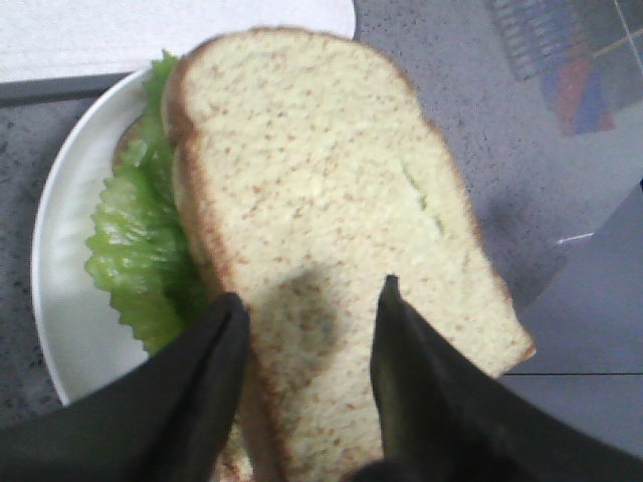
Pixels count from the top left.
Looking at the spot at pixel (416, 190) and the spot at pixel (365, 373), what sits nearer the lens is the spot at pixel (365, 373).
The photo places the spot at pixel (348, 280) at a depth of 6.1 in.
Measured in 3D, the distance from the spot at pixel (580, 219) to the spot at pixel (416, 190) is 13.5 in.
Measured from the camera, the spot at pixel (81, 305) is 6.2 in away.
The spot at pixel (580, 219) has a depth from the camera of 18.0 in.
distance from the spot at pixel (348, 280) to the spot at pixel (81, 305) is roughly 3.3 in
The nearer to the camera, of the spot at pixel (524, 273) and the spot at pixel (74, 199), is the spot at pixel (74, 199).
